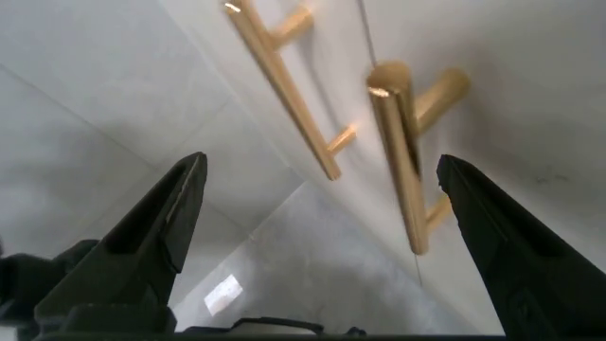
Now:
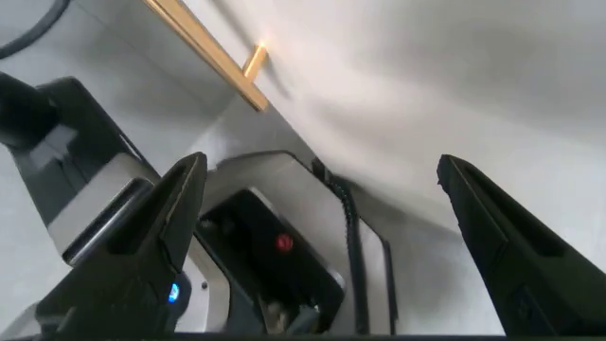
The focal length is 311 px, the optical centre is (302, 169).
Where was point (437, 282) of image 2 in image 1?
out of view
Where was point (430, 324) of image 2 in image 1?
out of view
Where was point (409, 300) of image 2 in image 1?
out of view
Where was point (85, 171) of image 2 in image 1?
out of view
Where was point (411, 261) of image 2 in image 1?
out of view
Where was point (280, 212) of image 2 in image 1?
out of view
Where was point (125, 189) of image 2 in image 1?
out of view
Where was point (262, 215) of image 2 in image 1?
out of view
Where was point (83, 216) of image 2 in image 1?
out of view
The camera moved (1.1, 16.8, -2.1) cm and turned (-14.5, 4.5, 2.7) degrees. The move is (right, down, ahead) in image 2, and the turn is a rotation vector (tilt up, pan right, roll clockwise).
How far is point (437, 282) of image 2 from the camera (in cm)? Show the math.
Same point in image 1: out of view, so can't triangulate
Estimated depth ~ 67.3 cm
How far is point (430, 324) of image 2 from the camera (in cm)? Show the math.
Same point in image 1: out of view, so can't triangulate
Estimated depth ~ 66.3 cm
